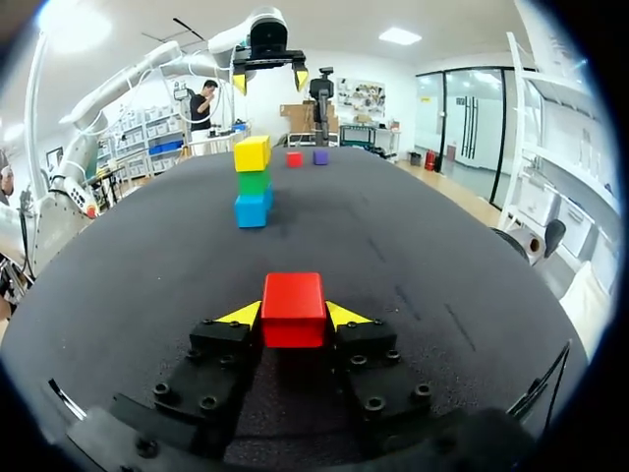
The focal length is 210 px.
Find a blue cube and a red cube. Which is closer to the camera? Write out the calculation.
Blue cube: pixel (250, 206), depth ~ 21.1 cm
Red cube: pixel (293, 304), depth ~ 8.9 cm
Compare the depths: 8.9 < 21.1
Closer: red cube
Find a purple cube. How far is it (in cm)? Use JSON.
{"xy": [319, 156], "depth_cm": 47.4}
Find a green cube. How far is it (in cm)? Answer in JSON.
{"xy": [252, 182], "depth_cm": 21.7}
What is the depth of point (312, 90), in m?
2.21
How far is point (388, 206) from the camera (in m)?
0.27
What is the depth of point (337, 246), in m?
0.19
